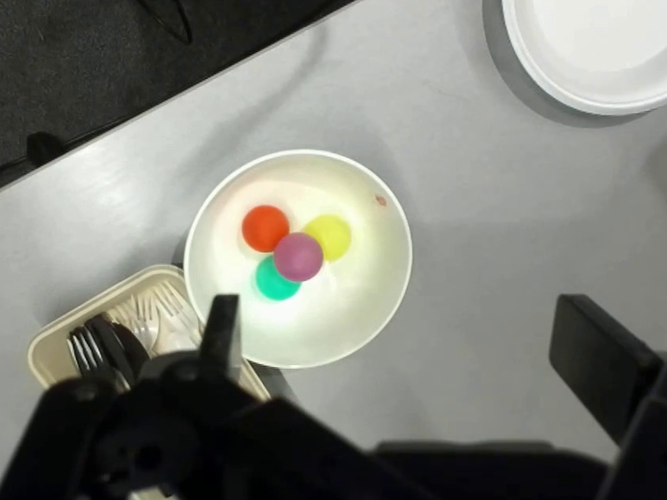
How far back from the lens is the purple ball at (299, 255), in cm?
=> Approximately 46.6 cm.
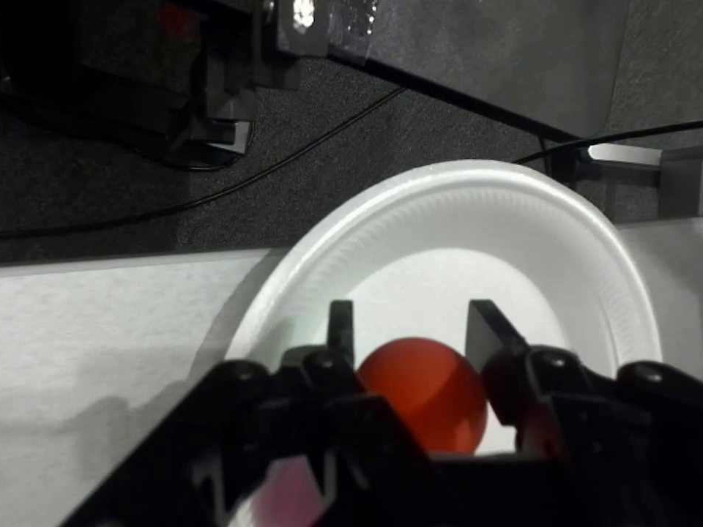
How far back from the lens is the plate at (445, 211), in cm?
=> Approximately 22.0 cm.
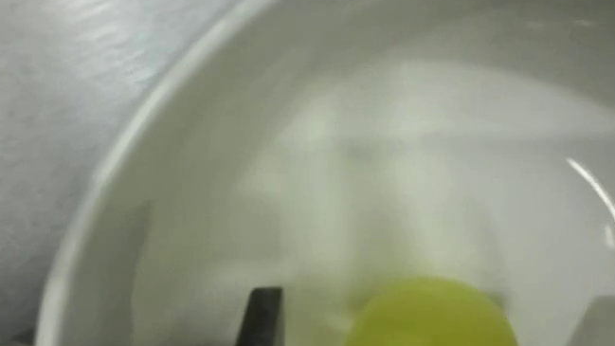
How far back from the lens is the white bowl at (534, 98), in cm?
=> Approximately 16.2 cm.
